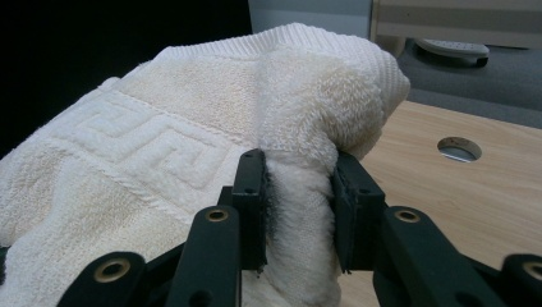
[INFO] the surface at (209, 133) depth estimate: 114 millimeters
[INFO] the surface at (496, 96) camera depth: 1319 millimeters
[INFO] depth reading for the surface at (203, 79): 145 millimeters
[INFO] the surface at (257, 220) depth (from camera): 73 millimeters
